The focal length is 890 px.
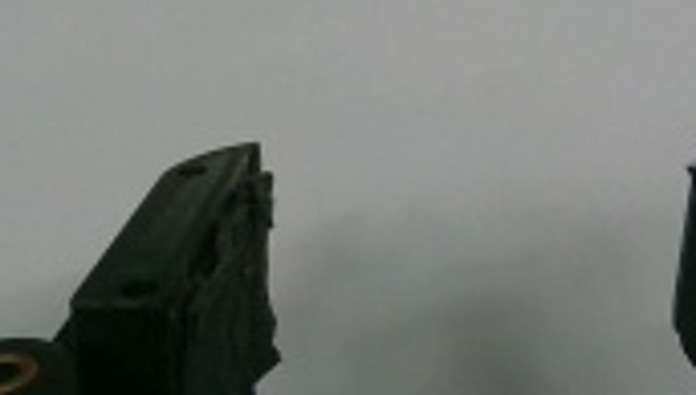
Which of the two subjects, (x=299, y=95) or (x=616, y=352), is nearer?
(x=616, y=352)

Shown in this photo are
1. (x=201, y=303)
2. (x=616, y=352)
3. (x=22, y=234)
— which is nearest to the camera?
(x=201, y=303)

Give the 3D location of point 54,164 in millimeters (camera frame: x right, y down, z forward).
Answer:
(-52, -6, 161)

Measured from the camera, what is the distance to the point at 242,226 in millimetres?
95

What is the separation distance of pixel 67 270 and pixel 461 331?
0.066m

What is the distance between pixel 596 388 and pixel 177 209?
0.240 ft

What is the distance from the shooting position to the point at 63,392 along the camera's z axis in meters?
0.067

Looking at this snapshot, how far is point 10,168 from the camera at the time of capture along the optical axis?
0.162m

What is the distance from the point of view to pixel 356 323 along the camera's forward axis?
139 millimetres

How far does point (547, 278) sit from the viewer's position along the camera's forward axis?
14.0 centimetres

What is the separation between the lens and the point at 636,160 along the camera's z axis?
15.0cm

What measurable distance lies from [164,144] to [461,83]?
5.5 cm

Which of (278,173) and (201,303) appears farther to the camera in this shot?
(278,173)

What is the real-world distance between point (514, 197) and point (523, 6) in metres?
0.044

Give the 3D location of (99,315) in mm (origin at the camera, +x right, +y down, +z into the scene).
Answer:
(-20, 9, 72)

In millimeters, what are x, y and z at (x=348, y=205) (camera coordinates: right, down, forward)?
(0, 1, 151)

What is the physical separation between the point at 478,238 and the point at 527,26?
0.048 m

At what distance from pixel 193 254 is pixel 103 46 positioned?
4.19 inches

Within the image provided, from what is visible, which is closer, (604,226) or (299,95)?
(604,226)

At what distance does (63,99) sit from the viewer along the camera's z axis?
0.169 m

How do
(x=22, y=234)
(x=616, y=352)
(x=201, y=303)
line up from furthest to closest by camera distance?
(x=22, y=234)
(x=616, y=352)
(x=201, y=303)

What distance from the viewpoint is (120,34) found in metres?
0.177

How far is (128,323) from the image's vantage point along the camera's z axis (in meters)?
0.072
